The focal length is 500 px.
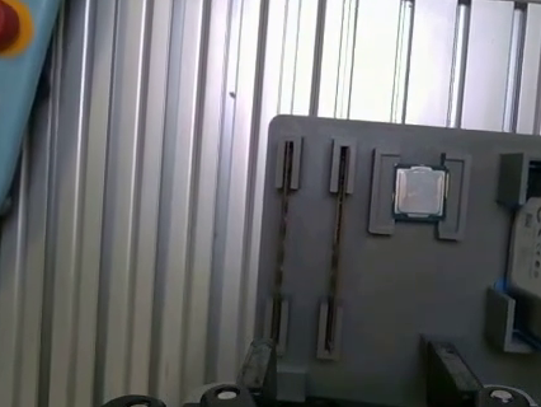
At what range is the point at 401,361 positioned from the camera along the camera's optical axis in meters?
0.34

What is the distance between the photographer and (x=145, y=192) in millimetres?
357

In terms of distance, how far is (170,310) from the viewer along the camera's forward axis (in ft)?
1.18

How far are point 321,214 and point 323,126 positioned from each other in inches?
2.33

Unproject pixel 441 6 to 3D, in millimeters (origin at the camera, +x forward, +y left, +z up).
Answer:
(331, -117, 134)

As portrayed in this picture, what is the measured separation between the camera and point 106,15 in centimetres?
35.1

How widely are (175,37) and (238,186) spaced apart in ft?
0.36

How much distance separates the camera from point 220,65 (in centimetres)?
34.7

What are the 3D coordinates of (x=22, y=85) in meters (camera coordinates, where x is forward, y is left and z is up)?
(0.317, 0.151, 0.072)

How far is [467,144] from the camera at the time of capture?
0.33m

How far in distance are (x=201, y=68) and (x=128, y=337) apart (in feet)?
0.64

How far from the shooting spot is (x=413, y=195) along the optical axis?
12.80 inches

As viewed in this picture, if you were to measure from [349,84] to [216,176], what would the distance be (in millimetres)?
111

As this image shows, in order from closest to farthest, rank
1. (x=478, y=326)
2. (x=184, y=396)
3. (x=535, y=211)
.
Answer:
(x=535, y=211)
(x=478, y=326)
(x=184, y=396)

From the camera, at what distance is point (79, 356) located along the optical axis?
0.37 meters

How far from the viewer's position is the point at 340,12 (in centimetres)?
33.8

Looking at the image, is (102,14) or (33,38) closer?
(33,38)

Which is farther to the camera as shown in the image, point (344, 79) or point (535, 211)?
point (344, 79)

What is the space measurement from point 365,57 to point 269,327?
0.19 m

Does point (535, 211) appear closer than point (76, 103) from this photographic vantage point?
Yes

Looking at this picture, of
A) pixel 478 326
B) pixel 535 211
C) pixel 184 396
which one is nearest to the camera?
pixel 535 211

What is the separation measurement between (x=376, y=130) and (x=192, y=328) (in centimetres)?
18.8

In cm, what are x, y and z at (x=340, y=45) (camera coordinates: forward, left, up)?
(33.9, -4.9, 10.8)
